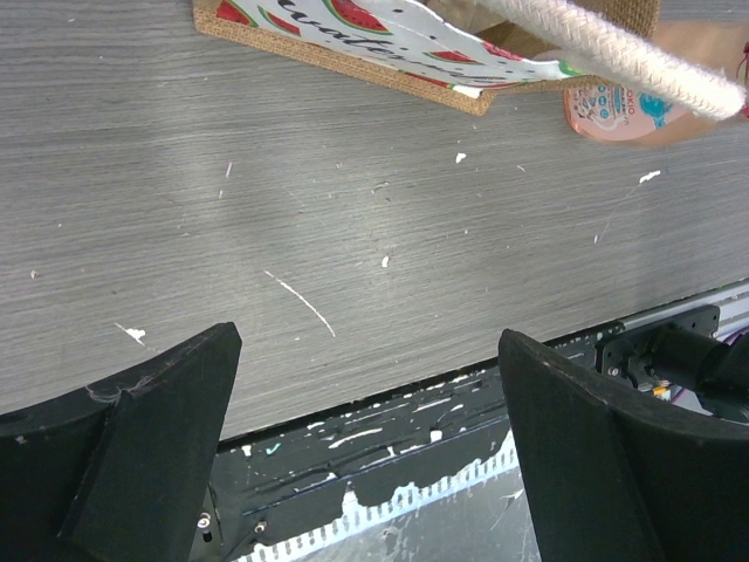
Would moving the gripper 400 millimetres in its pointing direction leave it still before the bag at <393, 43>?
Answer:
No
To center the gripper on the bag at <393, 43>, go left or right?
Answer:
right
